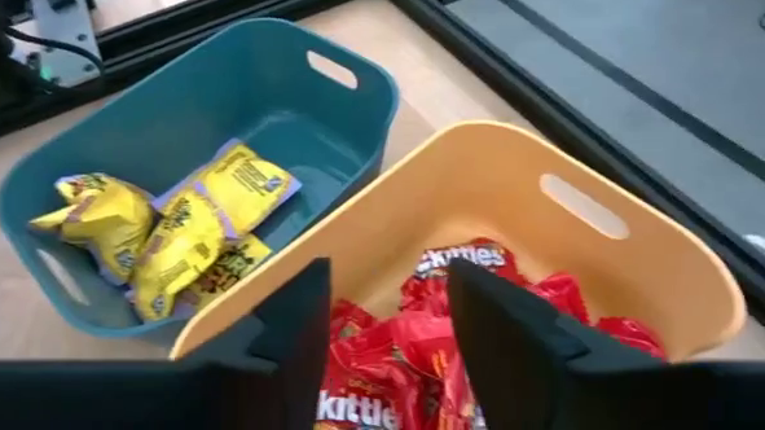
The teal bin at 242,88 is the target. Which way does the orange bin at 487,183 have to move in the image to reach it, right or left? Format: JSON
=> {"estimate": "left"}
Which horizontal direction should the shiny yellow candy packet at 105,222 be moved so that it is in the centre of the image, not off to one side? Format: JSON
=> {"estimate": "right"}
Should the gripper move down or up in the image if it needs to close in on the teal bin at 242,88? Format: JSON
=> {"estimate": "up"}
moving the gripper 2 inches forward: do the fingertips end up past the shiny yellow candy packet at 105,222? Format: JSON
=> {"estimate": false}
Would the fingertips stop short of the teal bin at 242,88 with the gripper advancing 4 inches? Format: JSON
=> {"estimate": true}
